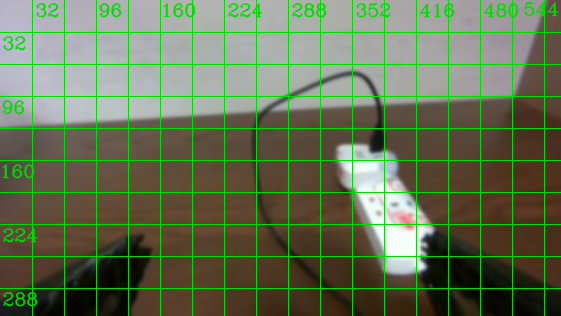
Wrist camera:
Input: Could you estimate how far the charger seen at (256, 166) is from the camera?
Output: 419 millimetres
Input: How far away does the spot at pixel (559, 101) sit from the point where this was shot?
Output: 528 millimetres
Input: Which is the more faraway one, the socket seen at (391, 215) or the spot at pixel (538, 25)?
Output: The spot at pixel (538, 25)
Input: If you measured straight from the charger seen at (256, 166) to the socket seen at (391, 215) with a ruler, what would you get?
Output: 201 millimetres
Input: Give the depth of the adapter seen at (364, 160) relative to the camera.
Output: 334 millimetres
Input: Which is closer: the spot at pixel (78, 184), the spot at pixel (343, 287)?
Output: The spot at pixel (343, 287)
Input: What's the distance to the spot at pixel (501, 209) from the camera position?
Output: 336 millimetres
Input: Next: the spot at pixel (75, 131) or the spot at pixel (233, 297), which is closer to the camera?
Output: The spot at pixel (233, 297)
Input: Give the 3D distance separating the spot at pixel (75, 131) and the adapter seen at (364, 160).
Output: 585 millimetres
